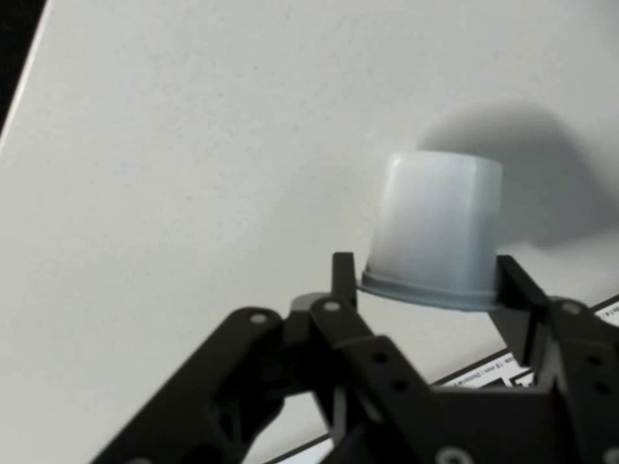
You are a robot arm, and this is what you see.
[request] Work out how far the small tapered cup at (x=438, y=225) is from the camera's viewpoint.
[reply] Around 6 in
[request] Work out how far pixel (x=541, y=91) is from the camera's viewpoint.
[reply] Around 7 in
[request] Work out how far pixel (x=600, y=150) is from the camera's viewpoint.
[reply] Around 7 in
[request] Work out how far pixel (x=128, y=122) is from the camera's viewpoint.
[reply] Around 7 in
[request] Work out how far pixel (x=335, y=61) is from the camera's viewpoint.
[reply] Around 6 in
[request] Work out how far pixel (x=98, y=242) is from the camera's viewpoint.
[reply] Around 8 in
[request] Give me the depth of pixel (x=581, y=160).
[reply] Around 7 in
